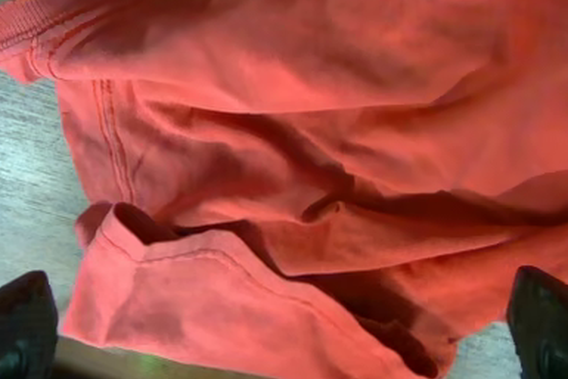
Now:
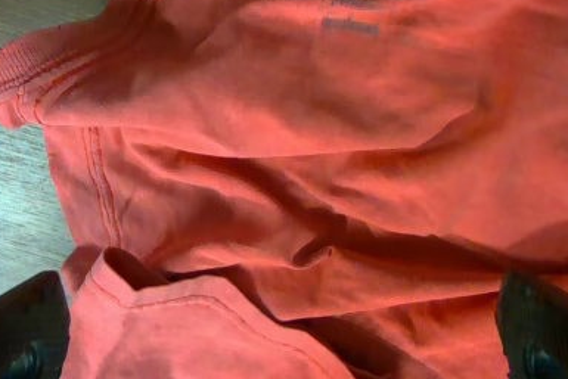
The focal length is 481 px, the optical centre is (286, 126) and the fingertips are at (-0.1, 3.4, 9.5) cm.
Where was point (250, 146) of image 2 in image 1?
[262, 101]
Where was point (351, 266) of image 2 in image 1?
[359, 221]
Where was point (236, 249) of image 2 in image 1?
[245, 204]
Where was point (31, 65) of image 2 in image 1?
[44, 17]
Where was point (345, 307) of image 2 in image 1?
[352, 262]
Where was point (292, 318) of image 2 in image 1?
[298, 273]
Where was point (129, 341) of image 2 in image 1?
[139, 294]
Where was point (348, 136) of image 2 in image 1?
[362, 91]
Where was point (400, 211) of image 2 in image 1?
[411, 168]
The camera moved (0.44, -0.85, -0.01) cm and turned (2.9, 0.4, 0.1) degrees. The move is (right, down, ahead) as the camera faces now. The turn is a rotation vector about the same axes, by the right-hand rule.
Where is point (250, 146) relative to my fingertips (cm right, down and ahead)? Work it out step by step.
In image 1: (262, 101)
Lens distortion: small
Without the rotation = (262, 101) rotated by (-2.9, -0.4, -0.1) degrees = (259, 125)
Disparity in y = 125 - 146 = -21 px
Pixels from centre = 125 - 126 = -1 px
Depth = (focal length * move down - pixels from centre * move ahead) / disparity = (481 * (-0.85) - (-1) * (-0.01)) / (-21) = (-408.85 - 0.01) / (-21) = -408.86 / (-21) = 19.5 cm
Right of the camera = (x - centre x) * depth / focal length = (250 - 286) * 19.5 / 481 = -1.5 cm
Down from the camera = (y - centre y) * depth / focal length = (146 - 126) * 19.5 / 481 = 0.8 cm
Offset = (right, down, depth) - fingertips = (-1.5, 0.8, 19.5) - (-0.1, 3.4, 9.5) = (-1.4, -2.6, 10.0) cm
If I closed now, would that point be between the fingertips? no
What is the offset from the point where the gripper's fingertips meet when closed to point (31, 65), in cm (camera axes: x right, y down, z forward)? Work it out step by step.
In image 1: (44, 17)
Lens distortion: small
Without the rotation = (44, 17) rotated by (-2.9, -0.4, -0.1) degrees = (42, 42)
Disparity in y = 42 - 65 = -23 px
Pixels from centre = 42 - 126 = -84 px
Depth = (focal length * move down - pixels from centre * move ahead) / disparity = (481 * (-0.85) - (-84) * (-0.01)) / (-23) = (-408.85 - 0.84) / (-23) = -409.69 / (-23) = 17.8 cm
Right of the camera = (x - centre x) * depth / focal length = (31 - 286) * 17.8 / 481 = -9.4 cm
Down from the camera = (y - centre y) * depth / focal length = (65 - 126) * 17.8 / 481 = -2.3 cm
Offset = (right, down, depth) - fingertips = (-9.4, -2.3, 17.8) - (-0.1, 3.4, 9.5) = (-9.3, -5.7, 8.3) cm
If I closed now, would that point be between the fingertips? no
